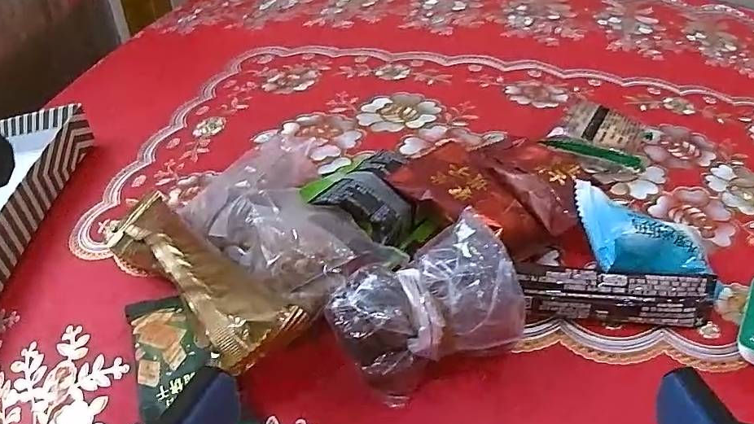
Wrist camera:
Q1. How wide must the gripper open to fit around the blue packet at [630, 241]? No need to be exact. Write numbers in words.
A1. One inch.

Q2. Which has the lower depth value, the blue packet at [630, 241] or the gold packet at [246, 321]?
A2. The gold packet.

